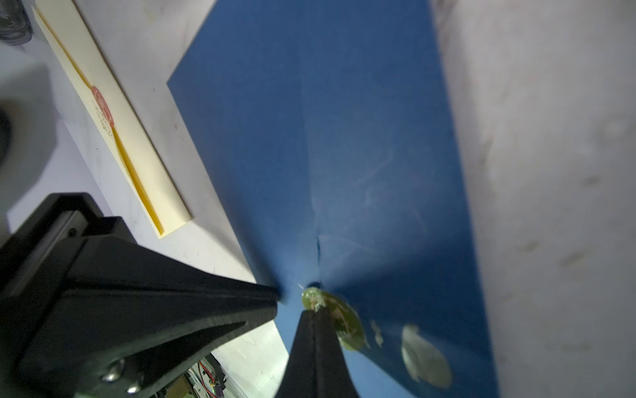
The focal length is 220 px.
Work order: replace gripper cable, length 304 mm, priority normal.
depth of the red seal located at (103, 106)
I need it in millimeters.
179

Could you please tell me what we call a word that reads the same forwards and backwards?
A palindrome

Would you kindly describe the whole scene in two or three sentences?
A blue sheet with a crease lies across a pale, marked surface, and the black fingers of a gripper are close to it. Near the fingers there is a small greenish-yellow patch and a pale spot on the blue. In the upper left is a folded cream item with a yellow-orange strip and a red mark.

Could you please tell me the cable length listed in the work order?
304 mm

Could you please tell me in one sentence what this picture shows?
A dark gripper reaches over a blue, paper-like sheet on a pale surface, with a folded cream item bearing a red mark nearby.

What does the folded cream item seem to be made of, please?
Paper or thin card

